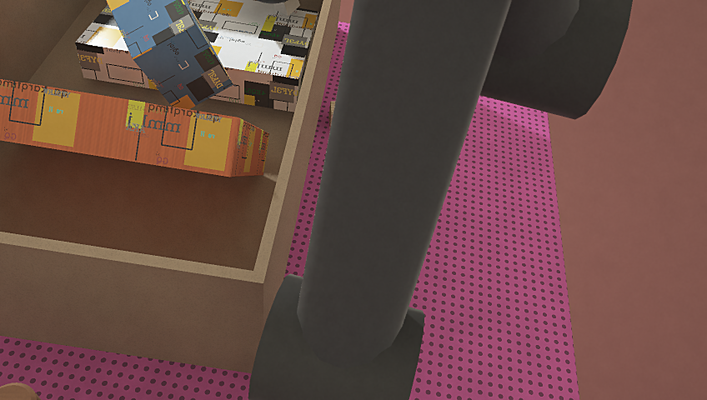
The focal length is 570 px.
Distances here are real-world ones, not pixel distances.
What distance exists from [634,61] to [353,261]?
2229mm

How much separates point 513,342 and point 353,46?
1.490ft

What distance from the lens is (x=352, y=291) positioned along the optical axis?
0.296 metres

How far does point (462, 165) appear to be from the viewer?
2.507 ft

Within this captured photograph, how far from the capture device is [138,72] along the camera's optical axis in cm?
74.1

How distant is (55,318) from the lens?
498 mm

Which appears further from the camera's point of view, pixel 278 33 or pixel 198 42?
pixel 278 33

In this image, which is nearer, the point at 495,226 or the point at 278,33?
the point at 495,226

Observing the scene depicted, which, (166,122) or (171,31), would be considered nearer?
(166,122)

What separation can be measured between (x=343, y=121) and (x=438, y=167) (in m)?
0.049

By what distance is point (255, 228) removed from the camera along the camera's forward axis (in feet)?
2.138

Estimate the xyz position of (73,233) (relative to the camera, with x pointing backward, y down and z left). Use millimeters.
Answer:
(-618, 37, 306)

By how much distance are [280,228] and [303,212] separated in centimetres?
19.6

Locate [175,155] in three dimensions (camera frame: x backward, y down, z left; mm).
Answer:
(-495, -39, 156)

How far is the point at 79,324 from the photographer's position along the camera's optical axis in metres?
0.502

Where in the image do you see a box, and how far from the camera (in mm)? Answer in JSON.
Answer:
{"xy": [130, 130], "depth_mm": 493}

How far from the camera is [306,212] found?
0.679 meters

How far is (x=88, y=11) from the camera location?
2.867 feet
